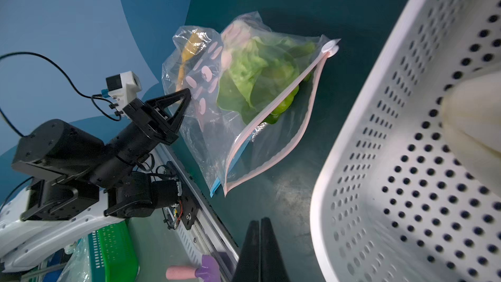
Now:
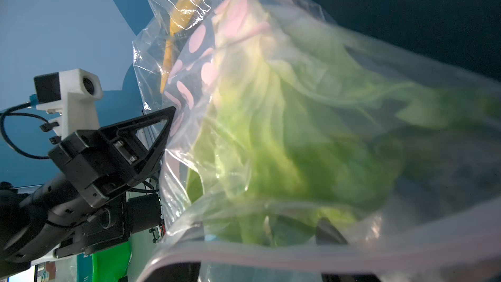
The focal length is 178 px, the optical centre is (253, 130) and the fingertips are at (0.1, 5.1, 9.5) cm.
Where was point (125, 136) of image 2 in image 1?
[160, 106]
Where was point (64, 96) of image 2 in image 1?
[124, 86]
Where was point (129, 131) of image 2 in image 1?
[161, 104]
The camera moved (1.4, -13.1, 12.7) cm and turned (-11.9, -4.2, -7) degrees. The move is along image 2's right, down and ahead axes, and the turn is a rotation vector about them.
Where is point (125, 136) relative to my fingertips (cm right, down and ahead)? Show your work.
Match in image 1: (160, 106)
Lens distortion: small
Corrected for the turn = (160, 106) rotated by (11.9, 4.2, 7) degrees = (177, 57)
Parallax in y = 57 − 136 = -79 px
Pixels from centre = 57 − 130 = -73 px
Depth = (focal length × move down − pixels from centre × move ahead) / parallax = (178 × (-13.1) − (-73) × 12.7) / (-79) = (-2331.8 − (-927.1)) / (-79) = -1404.7 / (-79) = 17.8 cm
Right of the camera = (x − centre x) × depth / focal length = (125 − 253) × 17.8 / 178 = -12.8 cm
Down from the camera = (y − centre y) × depth / focal length = (136 − 130) × 17.8 / 178 = 0.6 cm
From the fingertips = (right, down, depth) − fingertips = (-12.8, 0.6, 17.8) − (0.1, 5.1, 9.5) = (-12.9, -4.5, 8.3) cm
Between the fingers? no
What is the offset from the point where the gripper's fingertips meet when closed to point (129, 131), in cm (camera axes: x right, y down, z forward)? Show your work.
Match in image 1: (161, 104)
Lens distortion: small
Corrected for the turn = (161, 104) rotated by (11.9, 4.2, 7) degrees = (178, 55)
Parallax in y = 55 − 131 = -76 px
Pixels from centre = 55 − 130 = -75 px
Depth = (focal length × move down − pixels from centre × move ahead) / parallax = (178 × (-13.1) − (-75) × 12.7) / (-76) = (-2331.8 − (-952.5)) / (-76) = -1379.3 / (-76) = 18.1 cm
Right of the camera = (x − centre x) × depth / focal length = (129 − 253) × 18.1 / 178 = -12.6 cm
Down from the camera = (y − centre y) × depth / focal length = (131 − 130) × 18.1 / 178 = 0.1 cm
From the fingertips = (right, down, depth) − fingertips = (-12.6, 0.1, 18.1) − (0.1, 5.1, 9.5) = (-12.7, -5.0, 8.6) cm
Between the fingers? no
